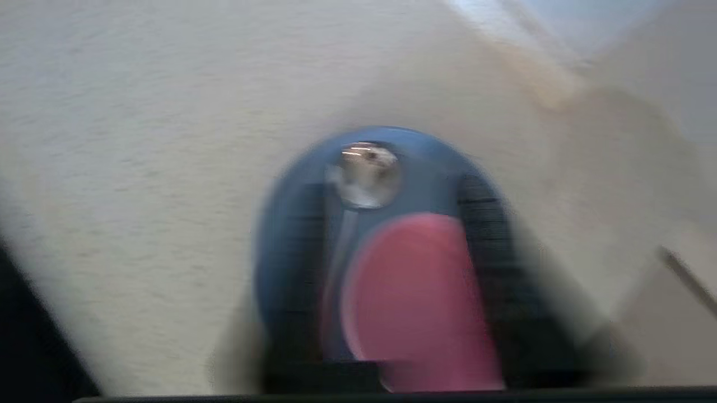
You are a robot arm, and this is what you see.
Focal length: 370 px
From the viewpoint of this photo, pixel <191, 312> is 241 millimeters away.
The range from the camera to pixel <115, 34> is 286 millimeters.
Out of pixel <248, 24> and pixel <249, 229>, the one further from the camera is pixel <248, 24>.
The depth of pixel <43, 377> is 213 millimeters.
